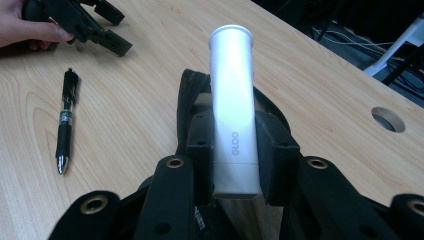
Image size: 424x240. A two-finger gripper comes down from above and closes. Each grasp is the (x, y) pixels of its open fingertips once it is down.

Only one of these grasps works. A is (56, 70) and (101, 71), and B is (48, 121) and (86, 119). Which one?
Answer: B

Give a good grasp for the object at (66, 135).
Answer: [[49, 116], [84, 112]]

